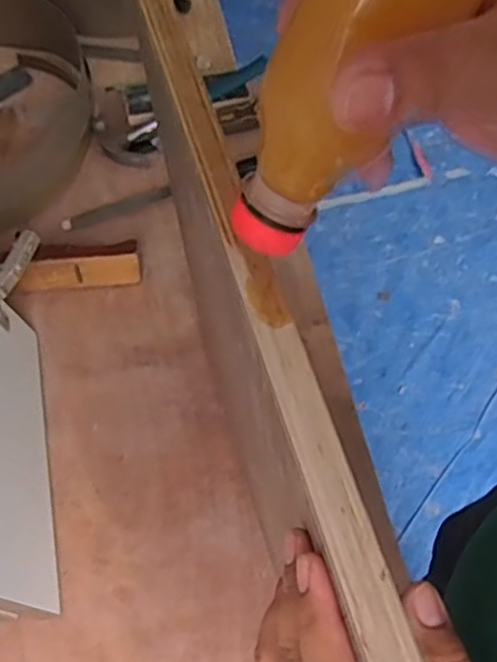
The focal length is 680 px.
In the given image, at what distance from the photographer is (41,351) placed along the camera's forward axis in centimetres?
81.0

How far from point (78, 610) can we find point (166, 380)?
0.284 meters

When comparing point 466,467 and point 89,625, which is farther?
point 466,467

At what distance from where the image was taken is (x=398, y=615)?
23.3cm

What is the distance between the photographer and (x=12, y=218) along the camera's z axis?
90.1 centimetres

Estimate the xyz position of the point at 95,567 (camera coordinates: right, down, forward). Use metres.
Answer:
(-0.159, 0.245, 0.670)

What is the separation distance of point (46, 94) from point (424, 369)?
94.2 centimetres

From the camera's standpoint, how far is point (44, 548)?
672 millimetres

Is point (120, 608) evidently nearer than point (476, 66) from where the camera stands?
No

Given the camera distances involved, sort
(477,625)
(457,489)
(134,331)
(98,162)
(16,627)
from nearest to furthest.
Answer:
(477,625)
(16,627)
(134,331)
(98,162)
(457,489)

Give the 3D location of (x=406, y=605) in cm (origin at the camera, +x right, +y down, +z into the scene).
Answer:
(6.0, 10.5, 25.2)

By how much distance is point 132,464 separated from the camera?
29.32 inches

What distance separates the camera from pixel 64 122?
0.999 m

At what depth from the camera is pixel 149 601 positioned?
2.138ft

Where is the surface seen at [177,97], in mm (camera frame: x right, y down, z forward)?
(-37, -113, 366)

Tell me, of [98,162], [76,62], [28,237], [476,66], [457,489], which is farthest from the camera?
[457,489]

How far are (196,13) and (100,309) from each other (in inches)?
21.69

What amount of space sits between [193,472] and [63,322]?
0.254m

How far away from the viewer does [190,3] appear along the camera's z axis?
114.9cm

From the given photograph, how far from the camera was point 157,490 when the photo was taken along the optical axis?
727 mm

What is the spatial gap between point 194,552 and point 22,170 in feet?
1.804

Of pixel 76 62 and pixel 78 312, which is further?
pixel 76 62

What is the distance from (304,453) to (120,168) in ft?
2.559
